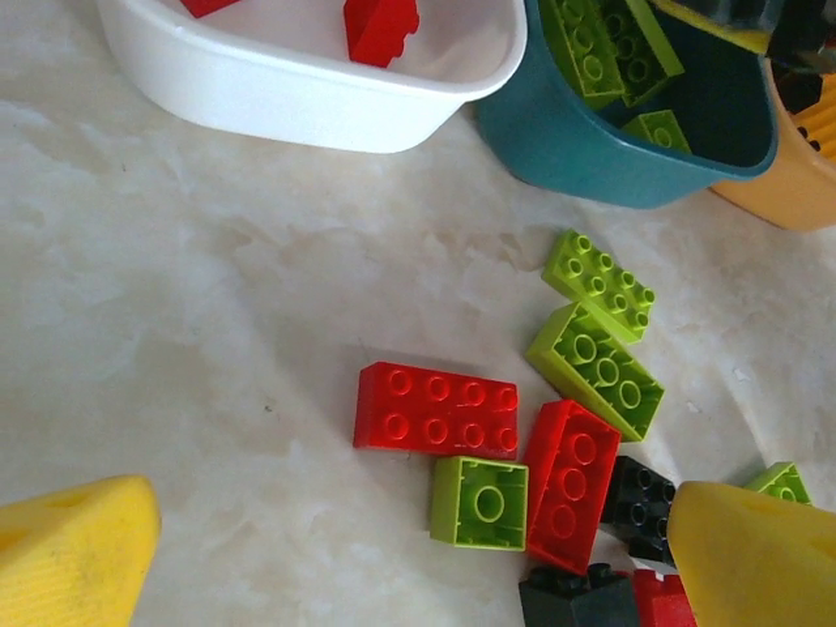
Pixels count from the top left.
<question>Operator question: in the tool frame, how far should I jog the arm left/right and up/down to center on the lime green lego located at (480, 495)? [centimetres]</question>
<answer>2.6 right, then 7.7 down</answer>
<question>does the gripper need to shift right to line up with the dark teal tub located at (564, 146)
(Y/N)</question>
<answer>Y</answer>
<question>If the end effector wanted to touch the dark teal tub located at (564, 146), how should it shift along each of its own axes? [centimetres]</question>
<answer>6.8 right, then 4.0 up, then 17.3 forward</answer>
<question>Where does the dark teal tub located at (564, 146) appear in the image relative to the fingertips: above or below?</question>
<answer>above</answer>
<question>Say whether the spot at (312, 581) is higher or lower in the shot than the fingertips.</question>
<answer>lower</answer>
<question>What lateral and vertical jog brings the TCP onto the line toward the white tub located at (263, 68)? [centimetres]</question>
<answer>4.8 left, then 7.2 up</answer>
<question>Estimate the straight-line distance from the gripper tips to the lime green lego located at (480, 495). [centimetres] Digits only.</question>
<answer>11.3</answer>
